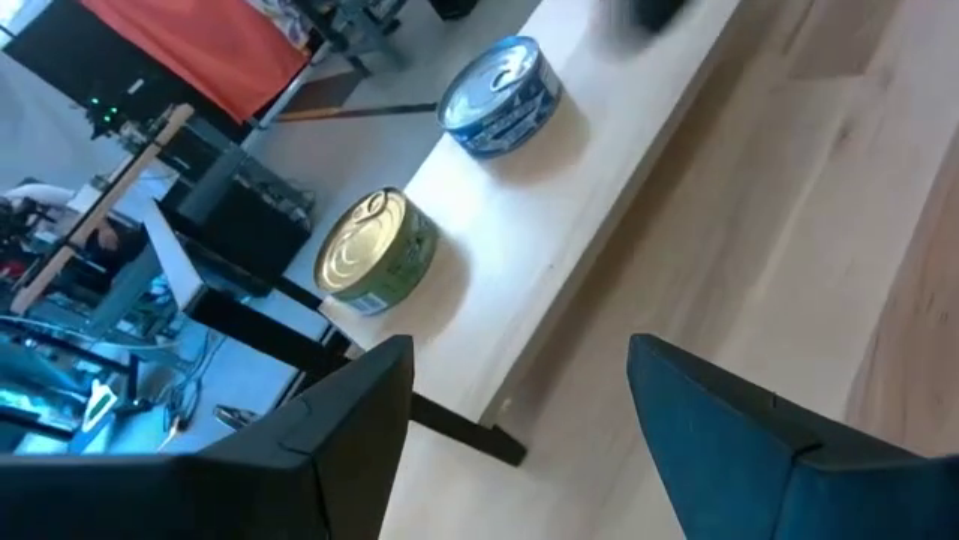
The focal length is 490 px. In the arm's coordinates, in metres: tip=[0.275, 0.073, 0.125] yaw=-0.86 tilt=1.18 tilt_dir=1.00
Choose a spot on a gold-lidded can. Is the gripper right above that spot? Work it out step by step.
Gold-lidded can: pixel (378, 249)
Where the gripper would land: (708, 513)
Offset right in the image ≈ -0.132 m
Offset up in the image ≈ 0.157 m
Image right, in the arm's axes = (cos(yaw), sin(yaw)) = (cos(-0.86), sin(-0.86)) = (0.652, -0.758)
Image up, in the arm's axes = (-sin(yaw), cos(yaw)) = (0.758, 0.652)
Move = offset right × image right + offset up × image up = -0.132 × (0.652, -0.758) + 0.157 × (0.758, 0.652) = (0.033, 0.202) m
Goal = tip + move = (0.275, 0.073) + (0.033, 0.202) = (0.308, 0.275) m
Length of the move = √(0.033² + 0.202²) = 0.205 m
Lined up (within 0.02 m)? 0.205 ≥ 0.02, so no
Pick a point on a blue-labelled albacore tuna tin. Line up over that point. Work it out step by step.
Blue-labelled albacore tuna tin: pixel (501, 98)
Where the gripper would land: (708, 513)
Offset right in the image ≈ -0.034 m
Offset up in the image ≈ 0.236 m
Image right, in the arm's axes = (cos(yaw), sin(yaw)) = (cos(-0.86), sin(-0.86)) = (0.652, -0.758)
Image up, in the arm's axes = (-sin(yaw), cos(yaw)) = (0.758, 0.652)
Move = offset right × image right + offset up × image up = -0.034 × (0.652, -0.758) + 0.236 × (0.758, 0.652) = (0.157, 0.180) m
Goal = tip + move = (0.275, 0.073) + (0.157, 0.180) = (0.432, 0.253) m
Length of the move = √(0.157² + 0.180²) = 0.239 m
Lined up before the move (within 0.02 m)? 0.239 ≥ 0.02, so no
